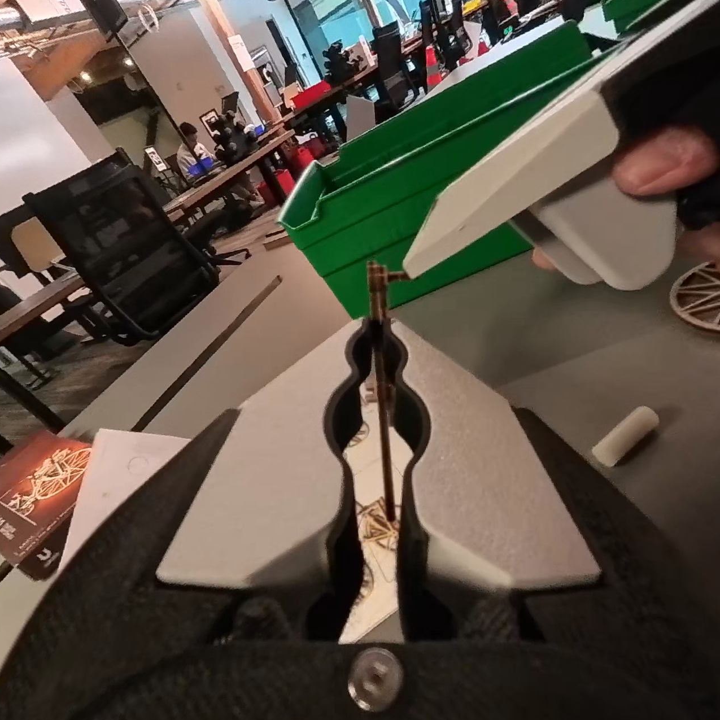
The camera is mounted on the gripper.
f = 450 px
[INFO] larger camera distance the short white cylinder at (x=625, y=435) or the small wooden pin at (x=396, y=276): the short white cylinder
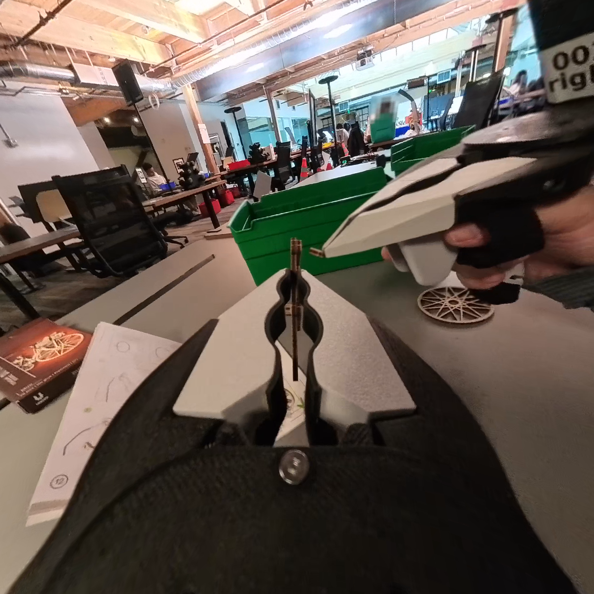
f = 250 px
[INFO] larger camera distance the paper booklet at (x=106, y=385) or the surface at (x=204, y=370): the paper booklet at (x=106, y=385)
